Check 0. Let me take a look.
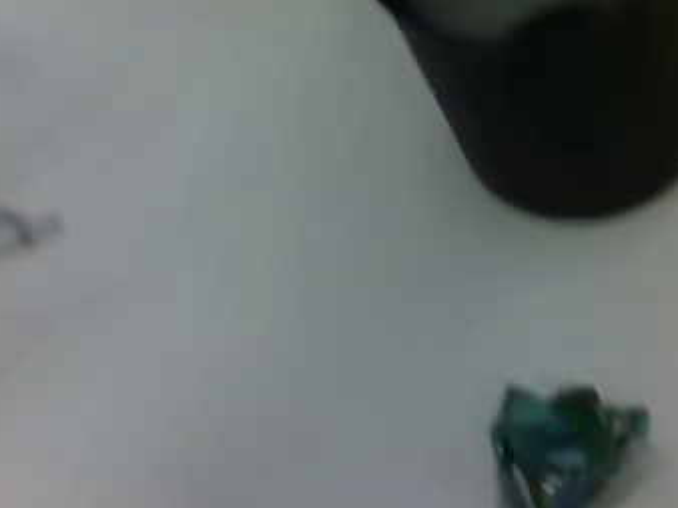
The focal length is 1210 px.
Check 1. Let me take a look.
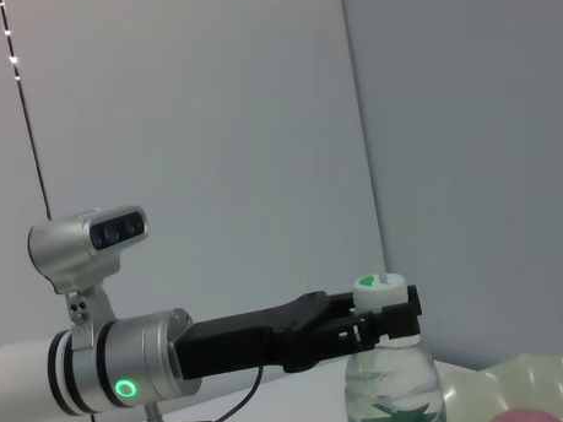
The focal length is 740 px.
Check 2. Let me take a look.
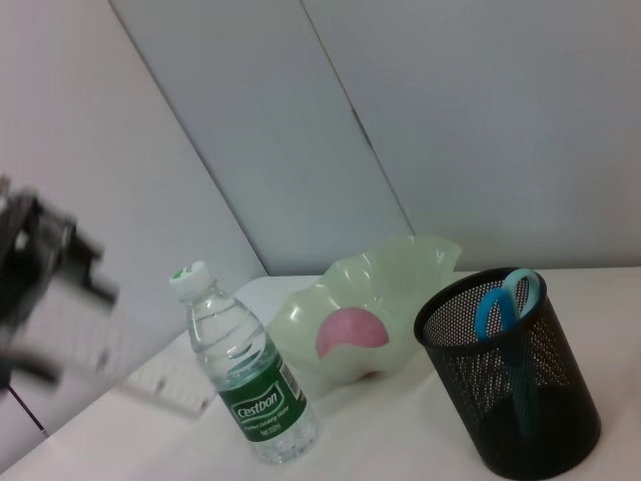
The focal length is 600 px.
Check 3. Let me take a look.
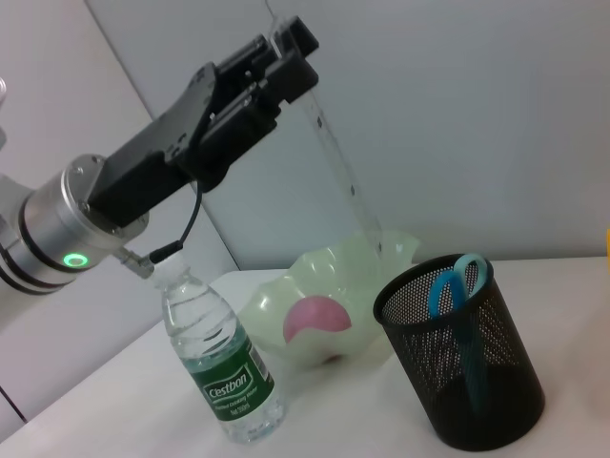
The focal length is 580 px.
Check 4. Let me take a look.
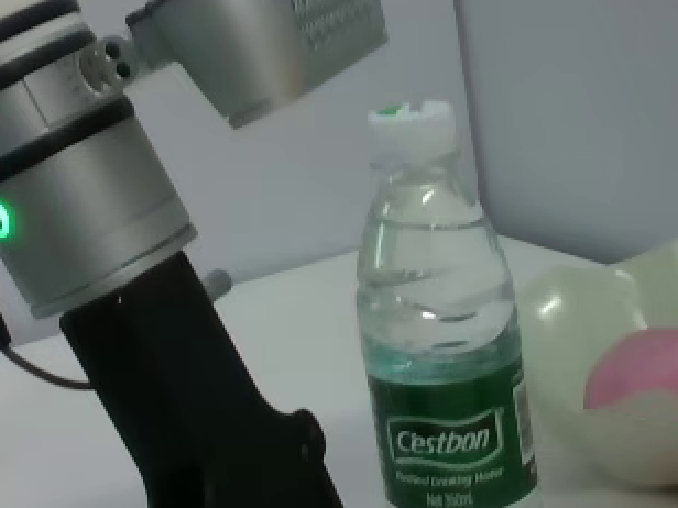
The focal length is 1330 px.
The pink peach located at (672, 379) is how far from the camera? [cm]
Estimated at 52.7 cm.
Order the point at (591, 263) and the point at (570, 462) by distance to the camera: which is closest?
The nearer one is the point at (570, 462).
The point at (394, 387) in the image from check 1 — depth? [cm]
44.1 cm or so.
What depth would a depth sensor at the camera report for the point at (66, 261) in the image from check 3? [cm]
38.1 cm, roughly.
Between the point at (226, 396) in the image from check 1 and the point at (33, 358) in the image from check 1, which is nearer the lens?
Pretty sure it's the point at (33, 358) in the image from check 1.
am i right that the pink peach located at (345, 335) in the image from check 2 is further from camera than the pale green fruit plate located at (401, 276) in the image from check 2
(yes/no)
No
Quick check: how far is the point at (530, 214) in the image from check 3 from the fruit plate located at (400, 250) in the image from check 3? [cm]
Looks like 13.7 cm.
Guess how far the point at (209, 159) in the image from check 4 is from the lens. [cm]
Roughly 93.1 cm.
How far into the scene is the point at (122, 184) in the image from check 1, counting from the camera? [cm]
84.7 cm or so.
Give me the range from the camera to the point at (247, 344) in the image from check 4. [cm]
Maybe 81.8 cm.
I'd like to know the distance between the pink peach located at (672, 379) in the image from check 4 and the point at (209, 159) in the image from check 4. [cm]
roughly 47.5 cm
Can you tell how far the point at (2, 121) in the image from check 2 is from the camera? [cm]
About 80.1 cm.
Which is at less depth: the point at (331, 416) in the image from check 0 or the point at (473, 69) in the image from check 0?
Going with the point at (473, 69) in the image from check 0.
